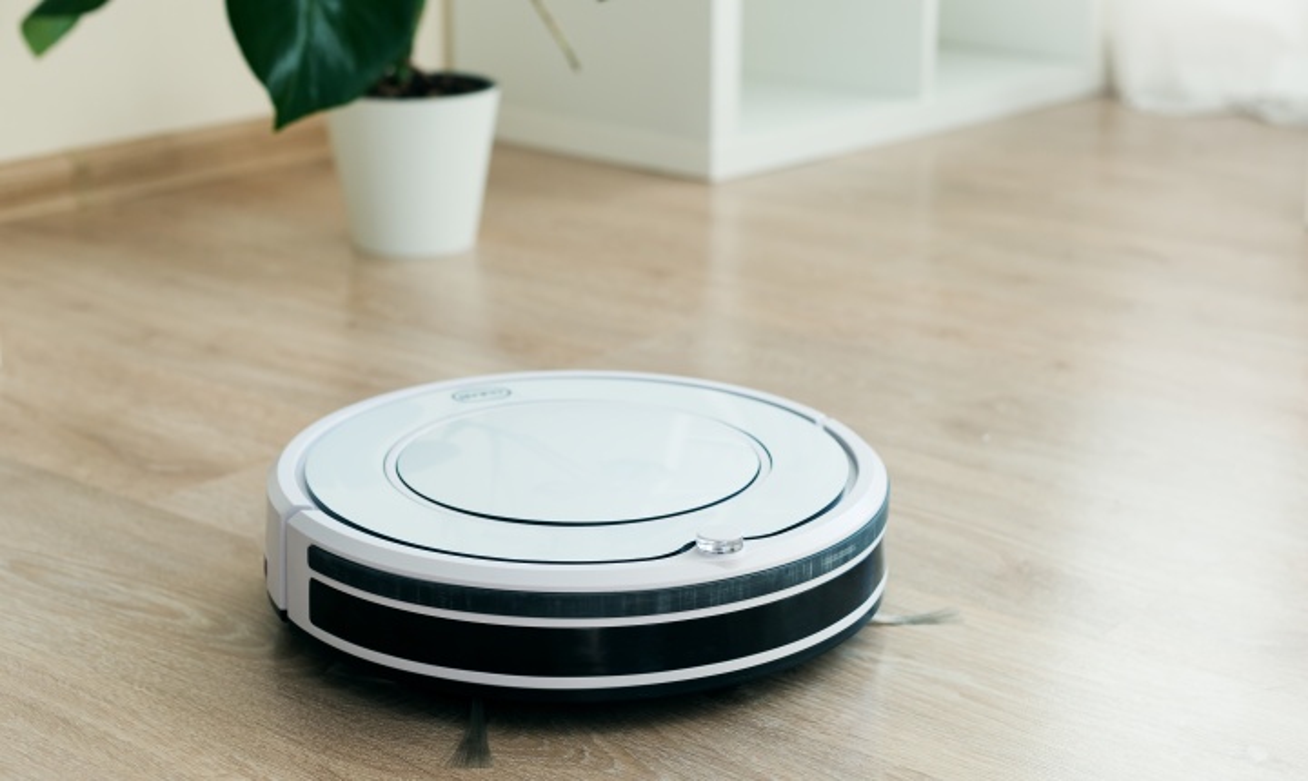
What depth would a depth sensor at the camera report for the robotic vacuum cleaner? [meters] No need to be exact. approximately 1.4 m
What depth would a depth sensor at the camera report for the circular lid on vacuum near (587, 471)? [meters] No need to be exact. approximately 1.5 m
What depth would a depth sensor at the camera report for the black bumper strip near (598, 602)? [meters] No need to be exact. approximately 1.4 m
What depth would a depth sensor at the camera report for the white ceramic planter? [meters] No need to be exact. approximately 2.3 m
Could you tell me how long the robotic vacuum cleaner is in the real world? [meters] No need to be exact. approximately 0.3 m
